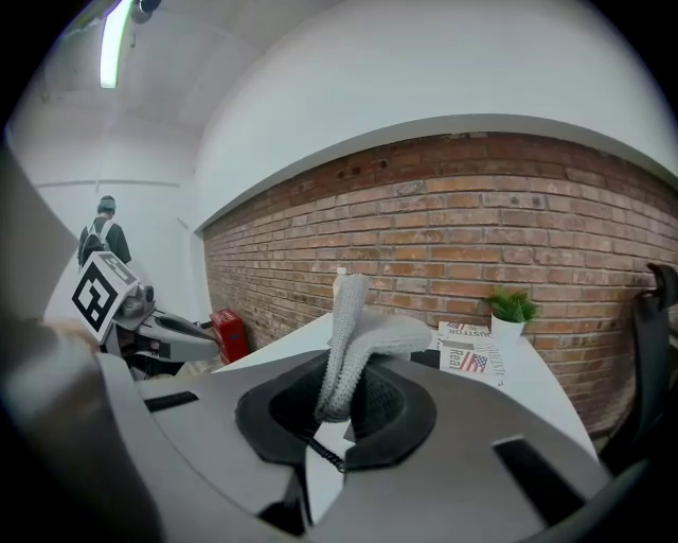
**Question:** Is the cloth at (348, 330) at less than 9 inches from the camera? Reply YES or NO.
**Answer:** YES

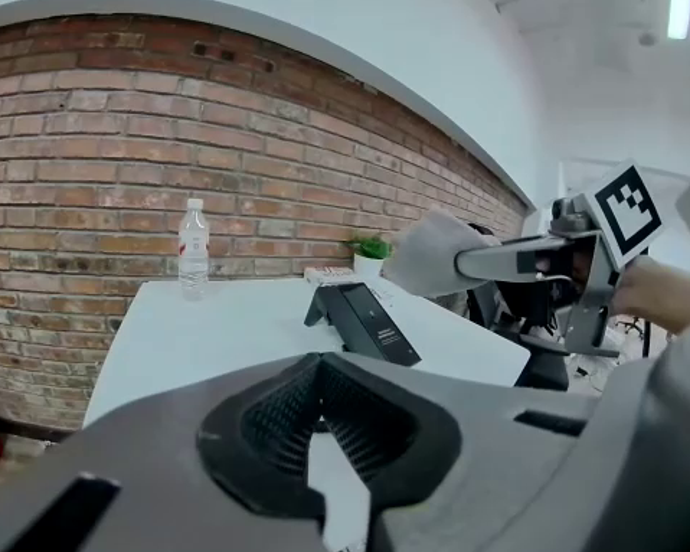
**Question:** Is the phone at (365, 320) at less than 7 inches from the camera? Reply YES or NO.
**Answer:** NO

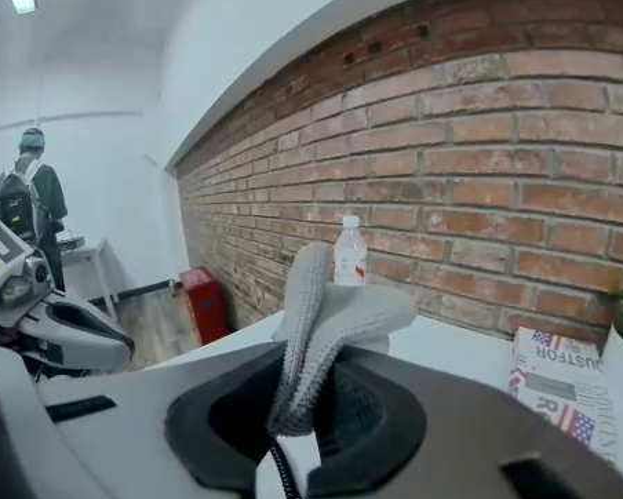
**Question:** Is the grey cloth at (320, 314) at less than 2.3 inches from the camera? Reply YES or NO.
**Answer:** NO

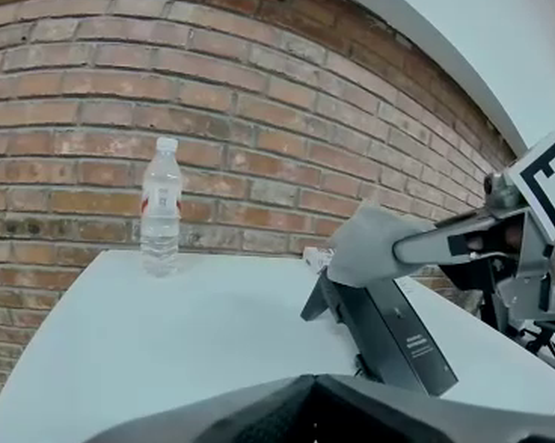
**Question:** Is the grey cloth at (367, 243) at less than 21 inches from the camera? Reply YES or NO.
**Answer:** YES

